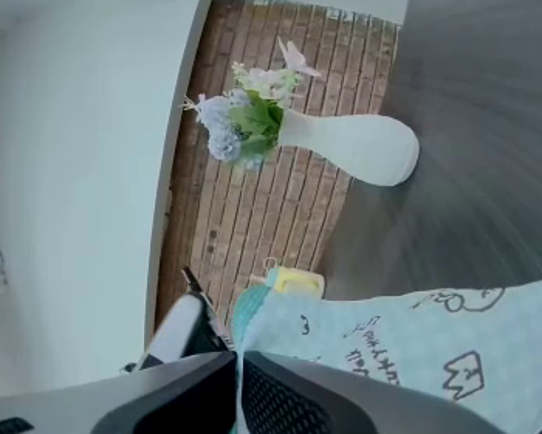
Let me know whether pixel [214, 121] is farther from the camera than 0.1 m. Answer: Yes.
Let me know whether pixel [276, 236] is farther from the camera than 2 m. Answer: No.
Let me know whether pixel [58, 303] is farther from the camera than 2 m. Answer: No.
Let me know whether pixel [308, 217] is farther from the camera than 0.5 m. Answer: Yes.
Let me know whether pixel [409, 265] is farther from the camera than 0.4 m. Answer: No.
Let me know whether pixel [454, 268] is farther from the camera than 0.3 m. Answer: No.
